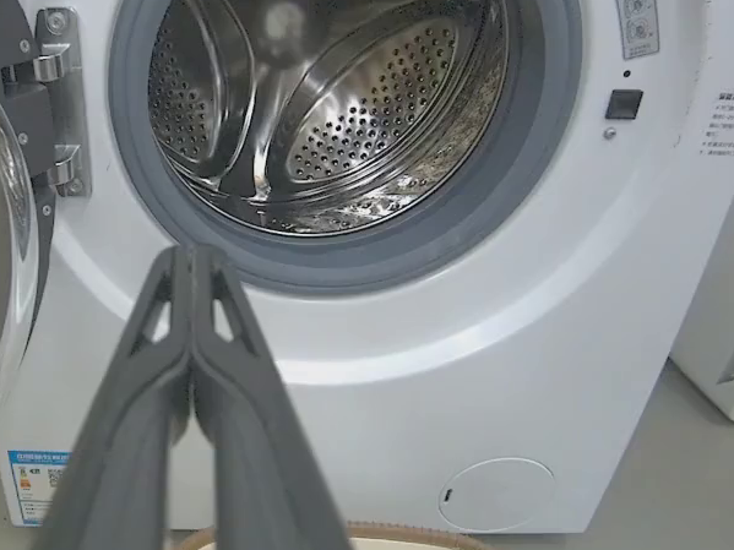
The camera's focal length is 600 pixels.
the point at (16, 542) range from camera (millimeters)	584
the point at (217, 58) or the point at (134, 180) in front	point at (134, 180)
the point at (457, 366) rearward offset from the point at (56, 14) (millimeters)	203
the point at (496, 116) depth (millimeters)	503
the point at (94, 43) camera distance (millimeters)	372
